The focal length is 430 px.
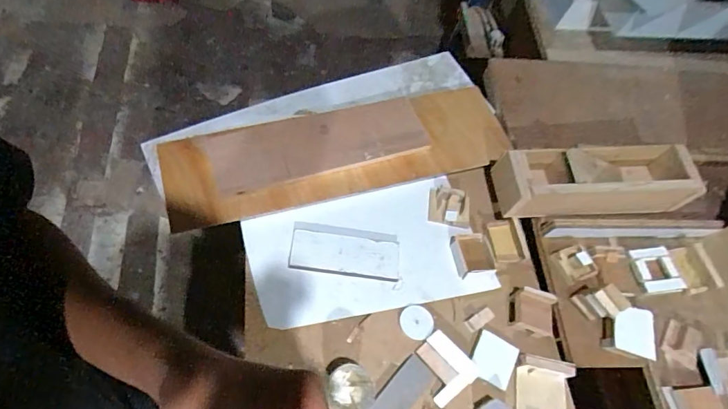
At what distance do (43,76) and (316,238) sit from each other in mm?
1638

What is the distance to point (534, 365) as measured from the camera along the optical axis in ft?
2.35

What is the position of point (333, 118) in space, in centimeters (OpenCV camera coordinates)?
(-6.2, -16.5, 84.2)

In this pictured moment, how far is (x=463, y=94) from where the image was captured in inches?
36.91

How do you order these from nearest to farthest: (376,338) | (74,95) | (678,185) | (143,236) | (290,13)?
(376,338)
(678,185)
(143,236)
(74,95)
(290,13)

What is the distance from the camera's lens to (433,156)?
2.822ft

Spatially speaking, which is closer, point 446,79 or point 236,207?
point 236,207

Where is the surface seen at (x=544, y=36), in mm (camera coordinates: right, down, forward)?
(401, -381, 1058)

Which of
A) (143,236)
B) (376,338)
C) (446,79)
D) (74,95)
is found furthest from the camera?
(74,95)

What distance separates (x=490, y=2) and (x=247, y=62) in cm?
99.1

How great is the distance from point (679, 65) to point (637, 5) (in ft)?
0.63

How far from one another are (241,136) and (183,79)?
1.14 m

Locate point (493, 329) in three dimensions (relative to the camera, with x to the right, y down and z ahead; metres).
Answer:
(0.217, 0.216, 0.771)

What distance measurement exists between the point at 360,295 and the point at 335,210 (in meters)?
0.16

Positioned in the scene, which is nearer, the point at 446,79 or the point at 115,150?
the point at 446,79

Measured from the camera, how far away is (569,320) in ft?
2.47

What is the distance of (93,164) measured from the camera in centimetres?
152.3

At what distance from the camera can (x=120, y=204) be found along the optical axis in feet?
4.77

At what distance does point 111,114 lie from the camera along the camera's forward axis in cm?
158.2

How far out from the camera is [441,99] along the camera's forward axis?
0.92 m

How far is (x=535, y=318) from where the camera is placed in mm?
754

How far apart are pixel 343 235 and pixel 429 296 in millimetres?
177

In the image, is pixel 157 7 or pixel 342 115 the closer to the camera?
pixel 342 115
